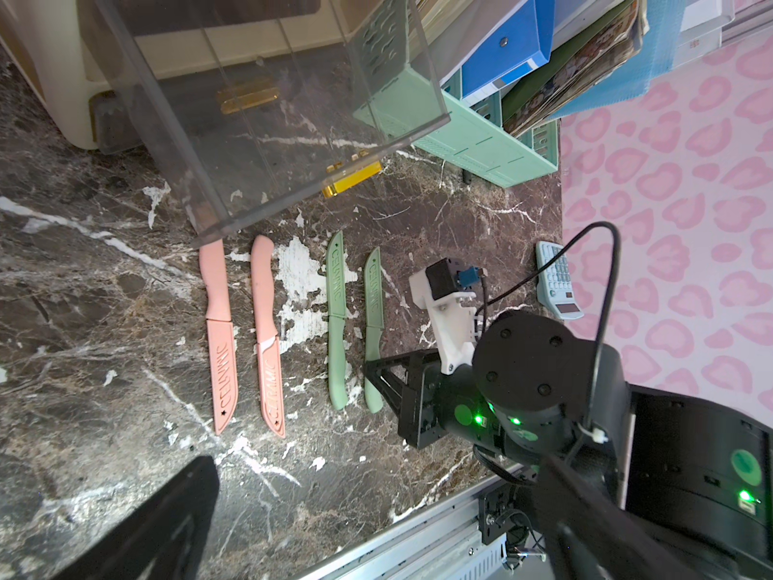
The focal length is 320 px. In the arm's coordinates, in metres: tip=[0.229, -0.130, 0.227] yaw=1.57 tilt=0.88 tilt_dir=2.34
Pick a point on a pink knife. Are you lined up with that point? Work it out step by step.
Pink knife: pixel (262, 252)
Where the gripper would land, going straight down: (196, 378)
Offset right in the picture ≈ 0.045 m
Offset up in the picture ≈ 0.098 m
Picture right, in the arm's axes = (cos(yaw), sin(yaw)) = (cos(1.57), sin(1.57)) = (0.001, 1.000)
Picture up, in the arm's axes = (-sin(yaw), cos(yaw)) = (-1.000, 0.001)
Move = offset right * picture right + offset up * picture up = 0.045 * (0.001, 1.000) + 0.098 * (-1.000, 0.001) = (-0.098, 0.045) m
Goal = tip + move = (0.229, -0.130) + (-0.098, 0.045) = (0.131, -0.085) m
Length of the move = sqrt((-0.098)^2 + 0.045^2) = 0.108 m
Lined up (within 0.02 m)? 0.108 >= 0.02, so no
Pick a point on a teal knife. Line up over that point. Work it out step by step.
Teal knife: pixel (371, 270)
Where the gripper would land, going straight down: (196, 378)
Offset right in the picture ≈ 0.172 m
Offset up in the picture ≈ 0.095 m
Picture right, in the arm's axes = (cos(yaw), sin(yaw)) = (cos(1.57), sin(1.57)) = (0.001, 1.000)
Picture up, in the arm's axes = (-sin(yaw), cos(yaw)) = (-1.000, 0.001)
Move = offset right * picture right + offset up * picture up = 0.172 * (0.001, 1.000) + 0.095 * (-1.000, 0.001) = (-0.095, 0.172) m
Goal = tip + move = (0.229, -0.130) + (-0.095, 0.172) = (0.134, 0.042) m
Length of the move = sqrt((-0.095)^2 + 0.172^2) = 0.196 m
Lined up to begin with (within 0.02 m)? 0.196 >= 0.02, so no
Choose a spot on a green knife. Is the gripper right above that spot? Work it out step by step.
Green knife: pixel (336, 246)
Where the gripper would land, going straight down: (196, 378)
Offset right in the picture ≈ 0.123 m
Offset up in the picture ≈ 0.114 m
Picture right, in the arm's axes = (cos(yaw), sin(yaw)) = (cos(1.57), sin(1.57)) = (0.001, 1.000)
Picture up, in the arm's axes = (-sin(yaw), cos(yaw)) = (-1.000, 0.001)
Move = offset right * picture right + offset up * picture up = 0.123 * (0.001, 1.000) + 0.114 * (-1.000, 0.001) = (-0.114, 0.123) m
Goal = tip + move = (0.229, -0.130) + (-0.114, 0.123) = (0.115, -0.007) m
Length of the move = sqrt((-0.114)^2 + 0.123^2) = 0.168 m
Lined up (within 0.02 m)? 0.168 >= 0.02, so no
